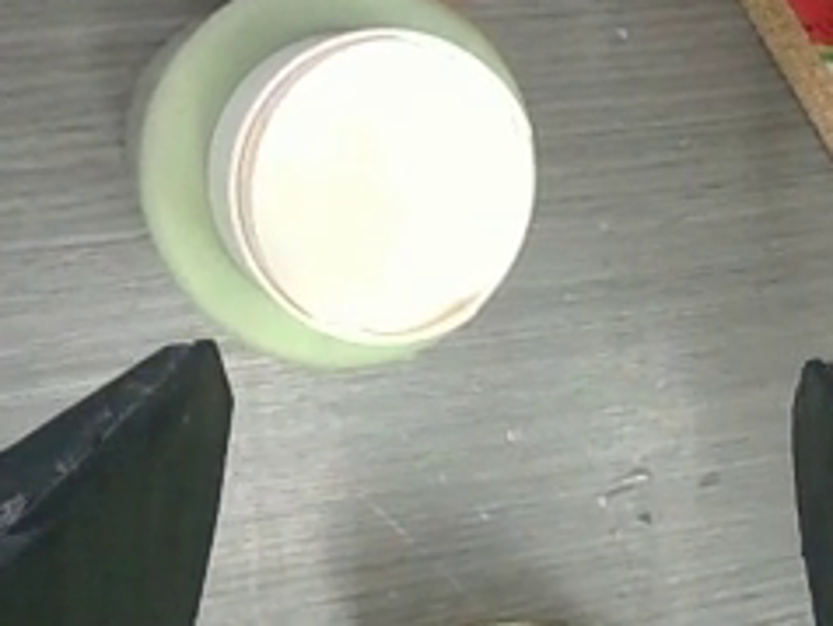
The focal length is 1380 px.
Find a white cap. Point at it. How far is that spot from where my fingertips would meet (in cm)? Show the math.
Where the fingertips would meet: pixel (504, 382), depth ≈ 14.9 cm
White cap: pixel (372, 152), depth ≈ 20.0 cm
Ahead = object depth - fingertip depth = 20.0 - 14.9 = 5.1 cm
Right of the fingertips ≈ -2.0 cm
Down from the fingertips ≈ -2.8 cm
Distance = √(ahead² + right² + down²) = √(5.1² + (-2.0)² + (-2.8)²) = 6.2 cm
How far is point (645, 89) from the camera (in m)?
0.381
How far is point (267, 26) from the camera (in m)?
0.226
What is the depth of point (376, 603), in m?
0.374
